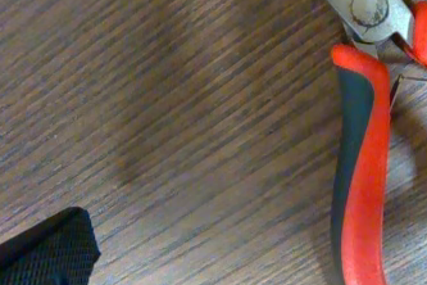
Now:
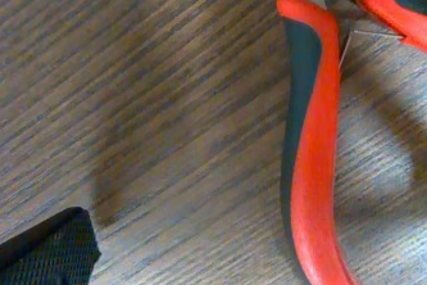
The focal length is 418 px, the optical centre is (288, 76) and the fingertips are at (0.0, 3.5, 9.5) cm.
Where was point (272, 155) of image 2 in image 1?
[322, 188]
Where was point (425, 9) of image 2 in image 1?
out of view
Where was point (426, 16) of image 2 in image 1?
out of view
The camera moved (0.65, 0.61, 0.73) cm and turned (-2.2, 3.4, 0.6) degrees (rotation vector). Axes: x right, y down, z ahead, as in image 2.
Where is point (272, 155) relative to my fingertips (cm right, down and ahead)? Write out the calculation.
In image 1: (322, 188)
Lens distortion: small
With the camera's turn undone = (322, 188) rotated by (2.2, -3.4, -0.6) degrees = (298, 170)
Disparity in x = 298 - 272 = 26 px
Pixels from centre = 298 - 288 = 10 px
Depth = (focal length * move right - pixels from centre * move ahead) / disparity = (418 * 0.65 - 10 * 0.73) / 26 = (271.7 - 7.3) / 26 = 264.4 / 26 = 10.2 cm
Right of the camera = (x - centre x) * depth / focal length = (272 - 288) * 10.2 / 418 = -0.4 cm
Down from the camera = (y - centre y) * depth / focal length = (155 - 76) * 10.2 / 418 = 1.9 cm
Offset = (right, down, depth) - fingertips = (-0.4, 1.9, 10.2) - (0.0, 3.5, 9.5) = (-0.4, -1.6, 0.7) cm
Between the fingers? maybe
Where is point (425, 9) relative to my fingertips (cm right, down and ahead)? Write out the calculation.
In image 1: out of view, so can't triangulate
Estimated depth: about 8.3 cm
Right of the camera = (x - centre x) * depth / focal length = (425 - 288) * 8.3 / 418 = 2.7 cm
Down from the camera = (y - centre y) * depth / focal length = (9 - 76) * 8.3 / 418 = -1.3 cm
Offset = (right, down, depth) - fingertips = (2.7, -1.3, 8.3) - (0.0, 3.5, 9.5) = (2.7, -4.8, -1.2) cm
Between the fingers? no
